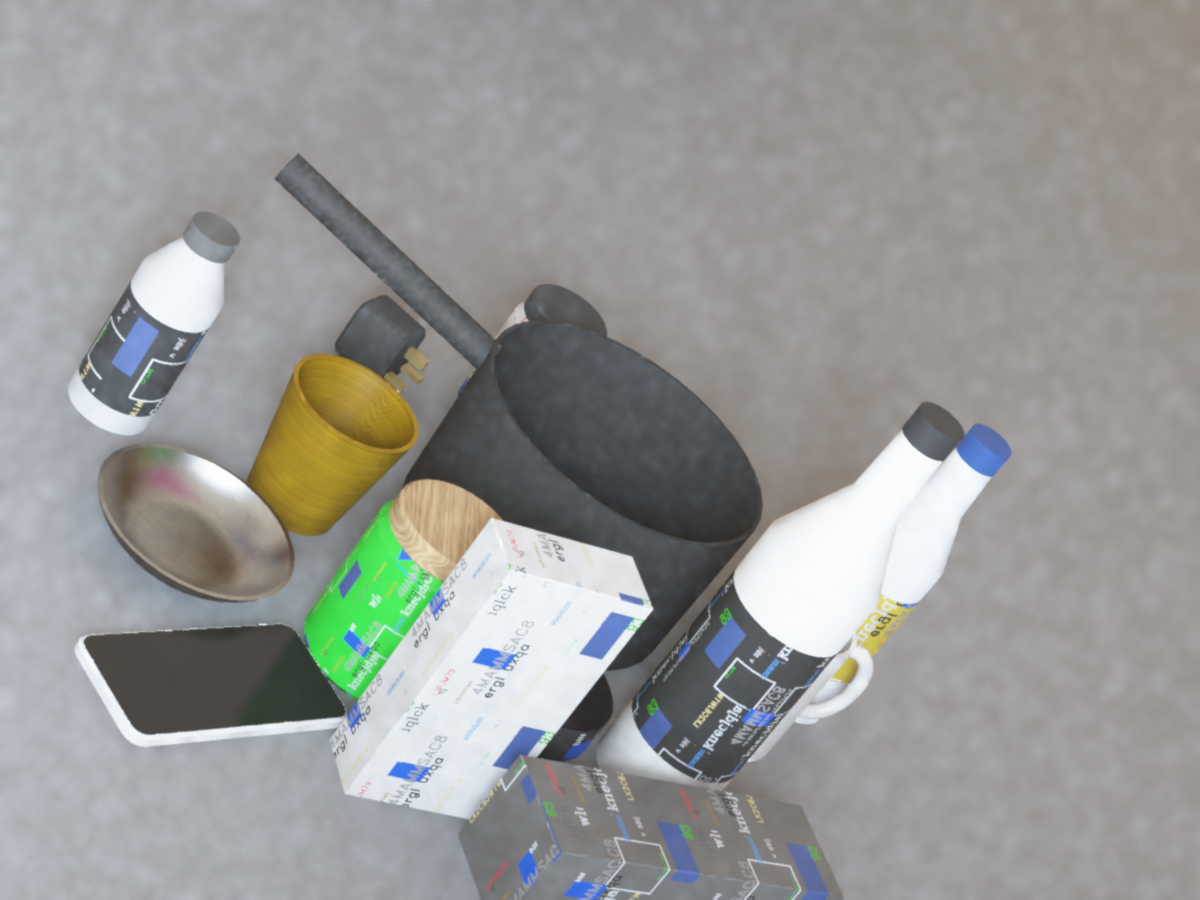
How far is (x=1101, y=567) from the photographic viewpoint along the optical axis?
2.254 meters

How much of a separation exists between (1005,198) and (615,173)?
609mm

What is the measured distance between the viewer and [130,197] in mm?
1848

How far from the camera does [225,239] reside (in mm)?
1590

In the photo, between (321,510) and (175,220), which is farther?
(175,220)

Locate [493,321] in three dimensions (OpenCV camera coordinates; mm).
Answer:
(-76, -92, 1998)

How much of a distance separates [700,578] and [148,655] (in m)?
0.377

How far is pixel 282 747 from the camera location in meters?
1.510

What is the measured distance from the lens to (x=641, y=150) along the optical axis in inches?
93.16

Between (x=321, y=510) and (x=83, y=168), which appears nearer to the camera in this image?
(x=321, y=510)

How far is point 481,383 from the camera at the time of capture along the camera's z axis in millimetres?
1703

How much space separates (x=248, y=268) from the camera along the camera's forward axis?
1.864 m

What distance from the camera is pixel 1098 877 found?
6.187 ft

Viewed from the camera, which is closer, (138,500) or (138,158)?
(138,500)

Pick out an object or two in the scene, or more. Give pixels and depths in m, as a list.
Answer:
- box (637,840): 1.504 m

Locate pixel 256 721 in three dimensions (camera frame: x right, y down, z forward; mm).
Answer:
(-184, 146, 1500)

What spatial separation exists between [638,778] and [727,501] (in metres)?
0.298

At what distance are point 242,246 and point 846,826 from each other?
0.558 m
